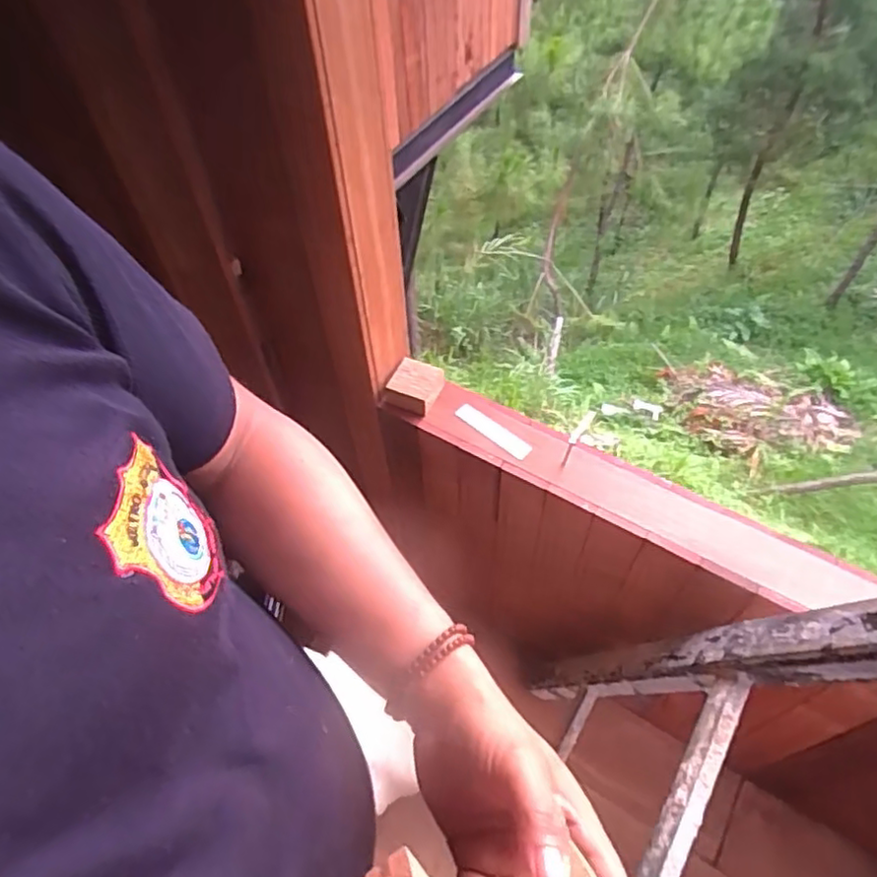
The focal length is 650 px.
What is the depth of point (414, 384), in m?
0.880
